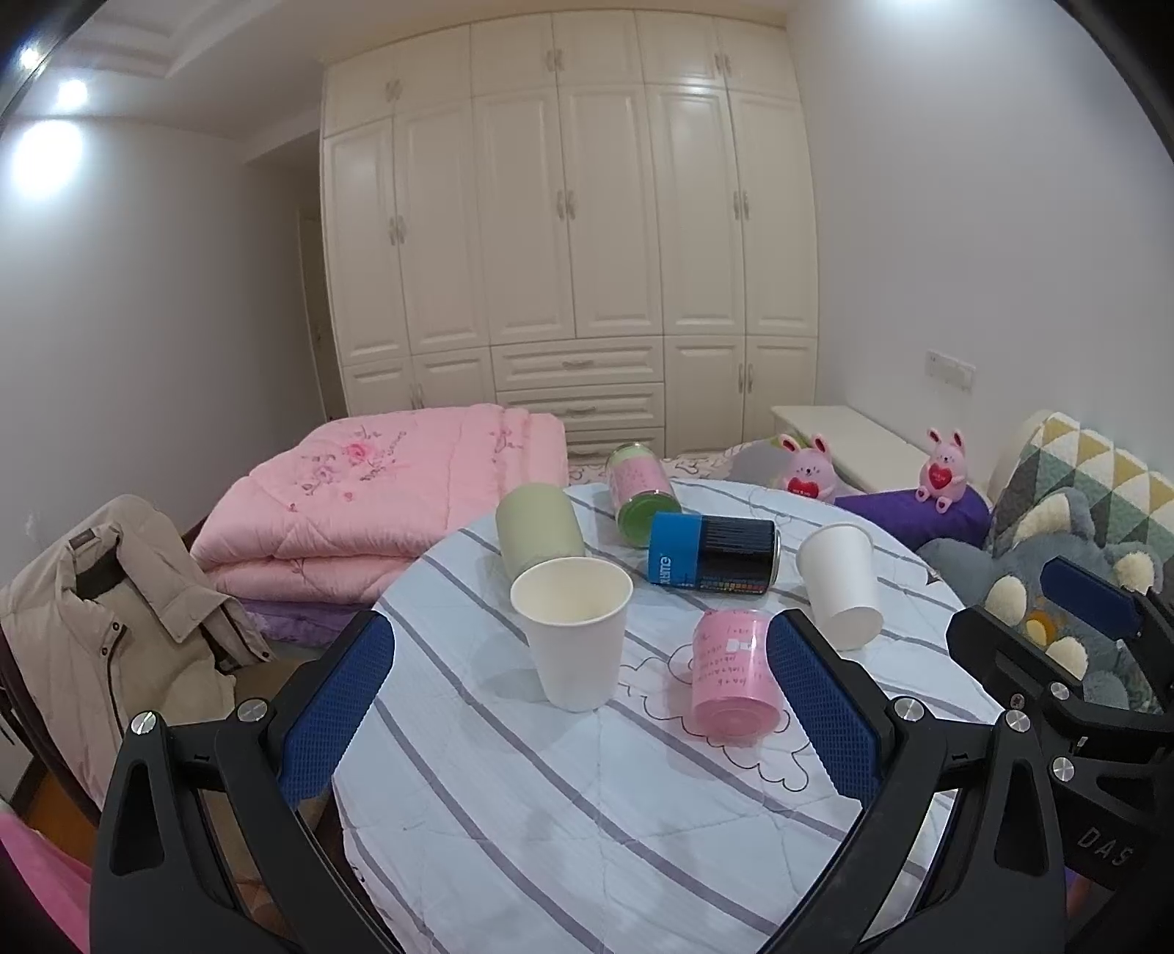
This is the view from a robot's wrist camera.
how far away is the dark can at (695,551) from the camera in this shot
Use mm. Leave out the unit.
360
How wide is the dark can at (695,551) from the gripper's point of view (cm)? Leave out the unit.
6.3
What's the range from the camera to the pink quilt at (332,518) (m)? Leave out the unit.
0.854
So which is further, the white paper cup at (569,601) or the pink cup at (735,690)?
white paper cup
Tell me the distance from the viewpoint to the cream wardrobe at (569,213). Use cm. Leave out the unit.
172.4
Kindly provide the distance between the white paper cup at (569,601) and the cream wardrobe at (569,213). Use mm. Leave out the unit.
1898
